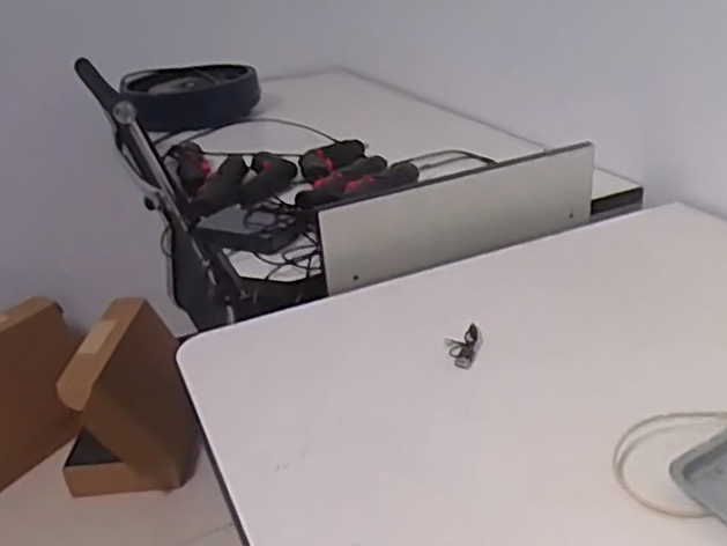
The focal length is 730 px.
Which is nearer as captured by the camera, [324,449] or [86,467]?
[324,449]

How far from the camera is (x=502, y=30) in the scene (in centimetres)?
175.9

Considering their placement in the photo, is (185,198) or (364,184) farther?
(185,198)

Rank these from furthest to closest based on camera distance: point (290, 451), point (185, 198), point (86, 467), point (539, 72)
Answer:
point (539, 72), point (86, 467), point (185, 198), point (290, 451)

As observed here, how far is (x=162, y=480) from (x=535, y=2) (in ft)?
4.427

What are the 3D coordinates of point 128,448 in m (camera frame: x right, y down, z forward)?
(-0.484, 0.361, 1.506)

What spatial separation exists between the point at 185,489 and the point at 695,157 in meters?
1.114

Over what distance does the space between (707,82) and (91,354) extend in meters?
1.158

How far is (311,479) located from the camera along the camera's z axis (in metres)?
0.561

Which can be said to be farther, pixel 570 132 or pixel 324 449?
pixel 570 132

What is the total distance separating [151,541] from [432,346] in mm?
979

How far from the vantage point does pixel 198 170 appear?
116.3 cm

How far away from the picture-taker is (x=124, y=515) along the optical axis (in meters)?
1.498

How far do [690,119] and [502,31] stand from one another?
0.886m

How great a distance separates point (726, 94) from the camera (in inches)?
36.26

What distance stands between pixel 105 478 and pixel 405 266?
950mm

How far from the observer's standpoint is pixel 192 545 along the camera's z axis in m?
1.403

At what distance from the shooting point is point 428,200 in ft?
2.921

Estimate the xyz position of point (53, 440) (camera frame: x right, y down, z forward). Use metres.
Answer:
(-0.676, 0.365, 1.594)

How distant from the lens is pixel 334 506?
1.753ft

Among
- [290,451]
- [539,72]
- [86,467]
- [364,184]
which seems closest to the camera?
[290,451]

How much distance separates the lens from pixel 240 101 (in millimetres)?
1515

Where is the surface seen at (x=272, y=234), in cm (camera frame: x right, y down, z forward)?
(-11.4, -4.8, 91.0)
